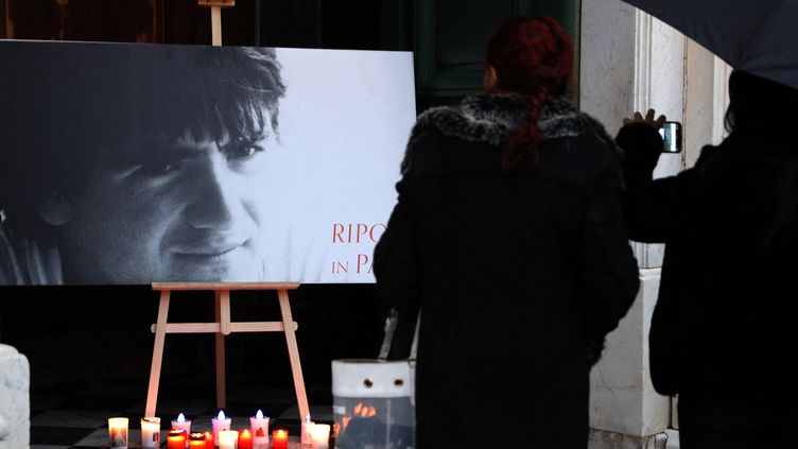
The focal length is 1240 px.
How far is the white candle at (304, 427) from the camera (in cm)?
470.3
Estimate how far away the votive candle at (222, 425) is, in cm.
457.4
